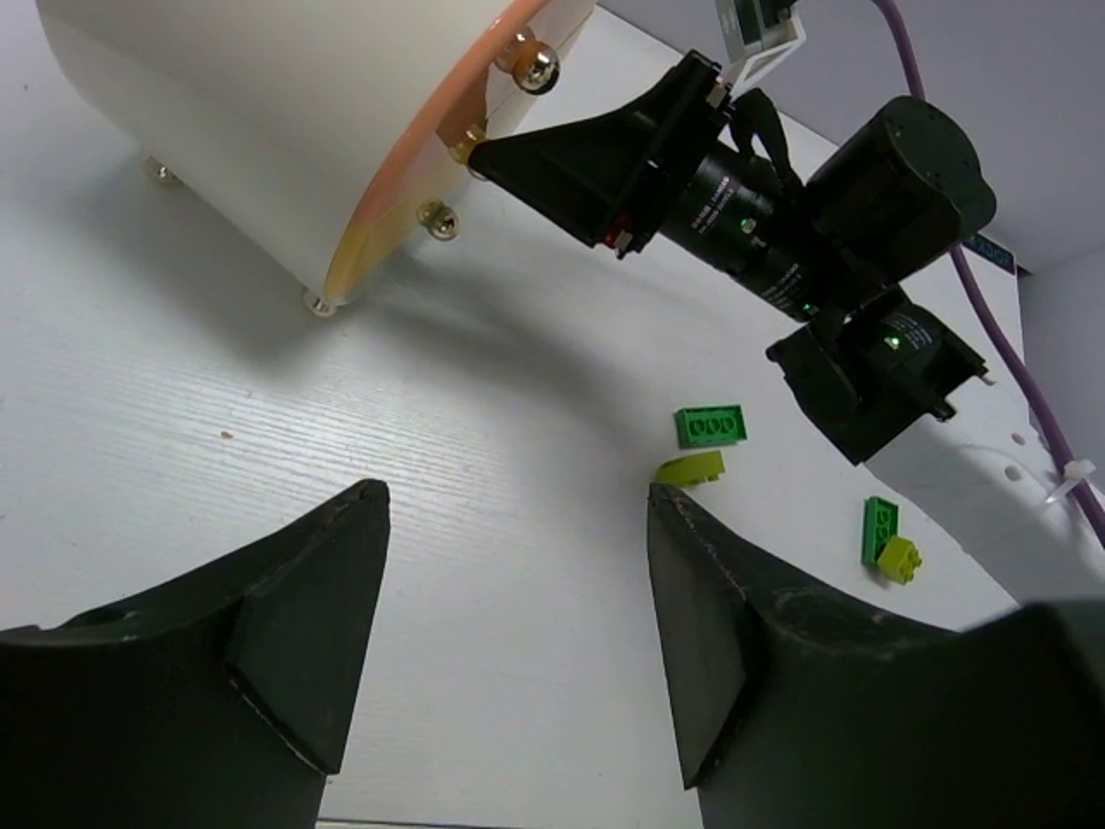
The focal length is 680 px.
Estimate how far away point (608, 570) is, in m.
0.514
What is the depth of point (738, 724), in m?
0.078
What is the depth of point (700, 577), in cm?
9.6
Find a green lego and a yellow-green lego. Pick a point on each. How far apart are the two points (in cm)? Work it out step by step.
Green lego: at (719, 423), depth: about 58.0 cm
Yellow-green lego: at (693, 470), depth: about 53.5 cm
Gap in the image plane: about 4.9 cm
Depth gap = 58.0 - 53.5 = 4.5 cm
Straight-line distance = sqrt(gap in the image plane^2 + depth gap^2) = sqrt(4.9^2 + 4.5^2) = 6.7 cm
